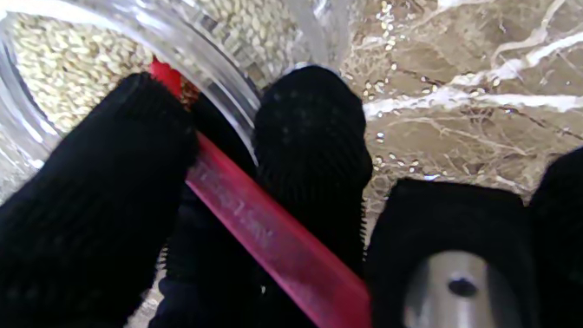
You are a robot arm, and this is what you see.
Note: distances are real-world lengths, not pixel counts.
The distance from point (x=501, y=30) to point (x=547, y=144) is 0.053 m.
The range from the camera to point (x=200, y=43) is 0.100 m.
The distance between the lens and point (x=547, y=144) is 0.182 m.
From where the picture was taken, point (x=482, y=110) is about 0.181 m away.
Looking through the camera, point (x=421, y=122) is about 0.197 m away.
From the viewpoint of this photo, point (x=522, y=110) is 0.175 m away.
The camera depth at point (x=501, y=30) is 0.157 m.
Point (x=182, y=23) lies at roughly 0.098 m from the camera.
